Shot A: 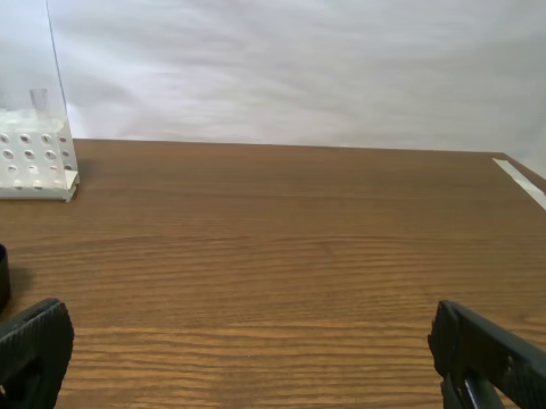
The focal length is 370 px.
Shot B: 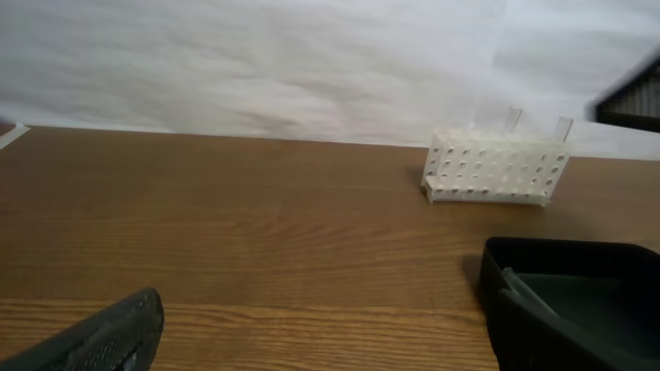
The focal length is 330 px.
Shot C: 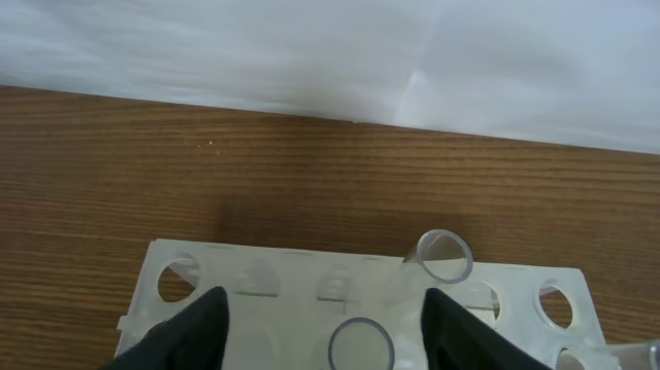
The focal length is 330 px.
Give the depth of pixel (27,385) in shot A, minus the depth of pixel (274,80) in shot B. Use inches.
-20 inches
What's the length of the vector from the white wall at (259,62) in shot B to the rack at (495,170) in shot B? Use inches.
16 inches
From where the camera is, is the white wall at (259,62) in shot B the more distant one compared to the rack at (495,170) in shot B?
yes
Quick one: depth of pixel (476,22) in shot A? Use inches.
23 inches
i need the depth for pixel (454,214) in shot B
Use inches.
18 inches
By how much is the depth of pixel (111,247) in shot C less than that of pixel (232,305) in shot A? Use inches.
4 inches
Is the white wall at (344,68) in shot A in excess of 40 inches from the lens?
no
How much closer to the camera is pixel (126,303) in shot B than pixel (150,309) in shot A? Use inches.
9 inches
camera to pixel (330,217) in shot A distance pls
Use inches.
18 inches
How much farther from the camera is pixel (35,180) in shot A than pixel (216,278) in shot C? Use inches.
11 inches
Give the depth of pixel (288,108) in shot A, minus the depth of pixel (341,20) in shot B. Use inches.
3 inches
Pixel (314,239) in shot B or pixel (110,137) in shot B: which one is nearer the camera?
pixel (314,239) in shot B
